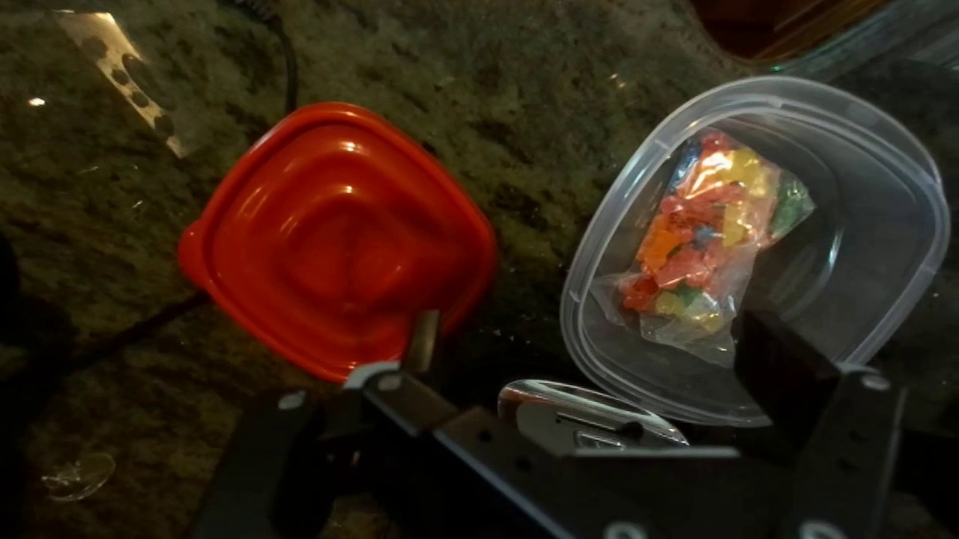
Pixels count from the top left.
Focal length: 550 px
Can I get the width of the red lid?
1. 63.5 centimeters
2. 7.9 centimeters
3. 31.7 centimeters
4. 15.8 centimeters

4

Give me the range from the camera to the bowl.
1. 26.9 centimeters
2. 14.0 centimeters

1

